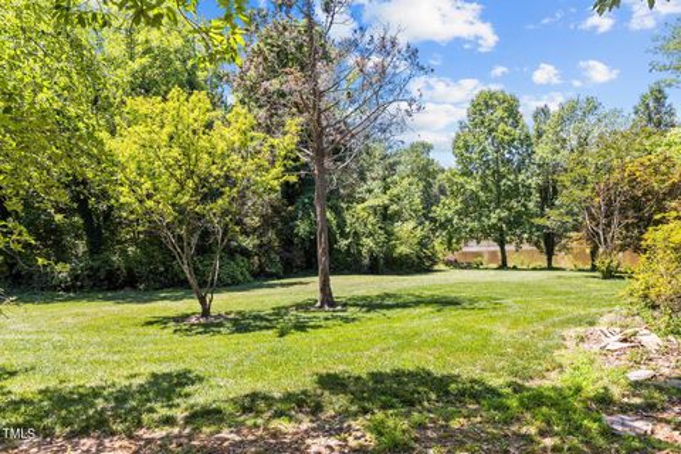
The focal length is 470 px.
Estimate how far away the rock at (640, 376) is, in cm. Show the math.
Edge pixels: (627, 377), (655, 372)
Actual size ≈ 38.7 cm
Size in the image = √((655 − 627)² + (377 − 372)²) = 28 px
Distance = focal length × actual size / size in the image = 470 × 38.7 / 28 = 649.6 cm
